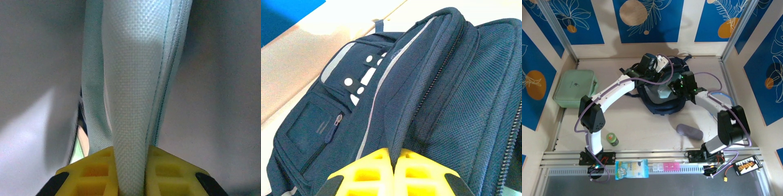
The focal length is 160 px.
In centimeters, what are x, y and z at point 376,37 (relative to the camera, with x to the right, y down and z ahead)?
(-3.3, -12.7, 33.7)

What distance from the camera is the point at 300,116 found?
290mm

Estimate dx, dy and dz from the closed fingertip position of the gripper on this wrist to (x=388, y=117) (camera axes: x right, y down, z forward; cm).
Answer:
(-0.3, -2.2, 1.2)

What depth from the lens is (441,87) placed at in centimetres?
9.9

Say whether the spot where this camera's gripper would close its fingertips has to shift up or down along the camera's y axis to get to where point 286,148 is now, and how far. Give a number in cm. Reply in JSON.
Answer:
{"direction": "down", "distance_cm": 5.1}

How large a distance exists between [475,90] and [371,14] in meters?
0.47

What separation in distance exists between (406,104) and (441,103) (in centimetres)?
2.4

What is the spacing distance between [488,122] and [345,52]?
29.0cm

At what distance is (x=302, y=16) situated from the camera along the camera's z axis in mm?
348

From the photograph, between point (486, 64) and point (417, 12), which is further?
point (417, 12)

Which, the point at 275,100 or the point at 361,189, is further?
the point at 275,100

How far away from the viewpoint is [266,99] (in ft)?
1.28

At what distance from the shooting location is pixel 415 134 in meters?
0.10

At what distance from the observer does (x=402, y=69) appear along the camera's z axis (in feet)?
0.38

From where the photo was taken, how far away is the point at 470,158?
0.257 ft

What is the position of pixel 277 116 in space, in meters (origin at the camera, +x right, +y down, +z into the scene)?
(-0.292, 0.049, 0.408)

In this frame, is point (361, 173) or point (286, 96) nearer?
point (361, 173)

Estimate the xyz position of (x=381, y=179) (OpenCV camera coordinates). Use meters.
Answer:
(-0.004, 0.032, 0.062)

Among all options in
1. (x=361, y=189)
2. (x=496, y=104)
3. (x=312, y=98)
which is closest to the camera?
(x=361, y=189)

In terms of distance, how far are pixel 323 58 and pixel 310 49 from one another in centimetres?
4.5

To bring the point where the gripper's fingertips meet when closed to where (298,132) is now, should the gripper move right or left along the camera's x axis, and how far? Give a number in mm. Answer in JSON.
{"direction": "left", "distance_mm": 164}

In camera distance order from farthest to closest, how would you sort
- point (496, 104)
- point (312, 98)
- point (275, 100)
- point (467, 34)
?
point (275, 100)
point (312, 98)
point (467, 34)
point (496, 104)

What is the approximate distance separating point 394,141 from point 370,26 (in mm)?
490

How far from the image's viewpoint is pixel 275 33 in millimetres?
329

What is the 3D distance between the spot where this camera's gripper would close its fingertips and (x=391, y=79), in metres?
0.06

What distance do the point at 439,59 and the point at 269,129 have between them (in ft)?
1.51

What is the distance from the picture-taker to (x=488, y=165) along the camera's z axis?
0.07m
